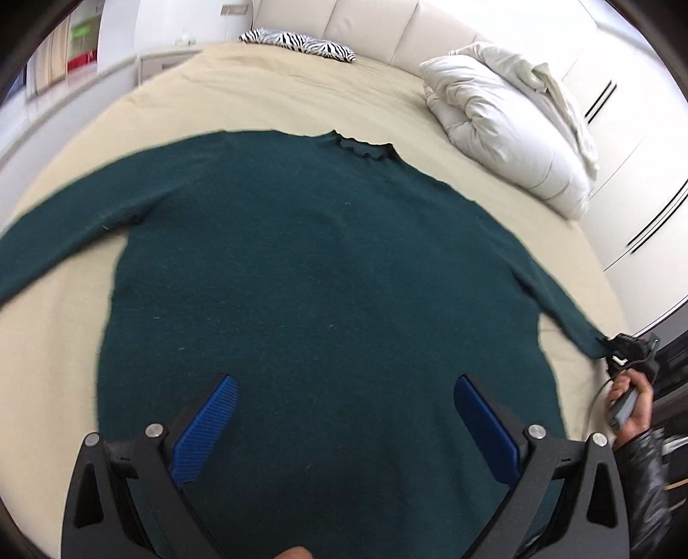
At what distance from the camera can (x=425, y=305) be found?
22.3 centimetres

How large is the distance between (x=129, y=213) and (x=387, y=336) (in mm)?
238

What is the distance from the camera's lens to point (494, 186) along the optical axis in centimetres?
48.8

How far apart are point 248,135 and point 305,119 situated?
0.446ft

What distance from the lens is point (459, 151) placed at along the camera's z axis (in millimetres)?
543

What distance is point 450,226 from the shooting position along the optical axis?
0.995 feet

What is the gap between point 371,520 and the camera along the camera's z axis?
0.408 ft

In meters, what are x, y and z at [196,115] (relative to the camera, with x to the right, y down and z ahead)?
(-0.219, -0.272, 0.282)

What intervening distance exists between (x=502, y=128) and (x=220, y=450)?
0.708 m

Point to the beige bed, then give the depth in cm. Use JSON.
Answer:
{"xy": [257, 102], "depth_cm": 34.7}

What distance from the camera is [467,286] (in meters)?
0.258

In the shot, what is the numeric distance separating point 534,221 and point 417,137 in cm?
33.6

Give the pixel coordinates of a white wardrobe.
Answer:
[636, 142]

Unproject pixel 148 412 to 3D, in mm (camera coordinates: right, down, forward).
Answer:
(-116, 69, 115)

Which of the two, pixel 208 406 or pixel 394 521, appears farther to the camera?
pixel 394 521

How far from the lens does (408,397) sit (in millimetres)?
178

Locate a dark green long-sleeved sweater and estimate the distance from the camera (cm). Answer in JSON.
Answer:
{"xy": [318, 280], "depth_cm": 19.9}

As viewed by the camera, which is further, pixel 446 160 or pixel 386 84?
pixel 386 84

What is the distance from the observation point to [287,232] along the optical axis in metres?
0.209

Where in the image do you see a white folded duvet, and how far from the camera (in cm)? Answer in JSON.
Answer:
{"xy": [511, 125], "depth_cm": 41.8}

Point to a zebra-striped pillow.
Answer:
(300,41)
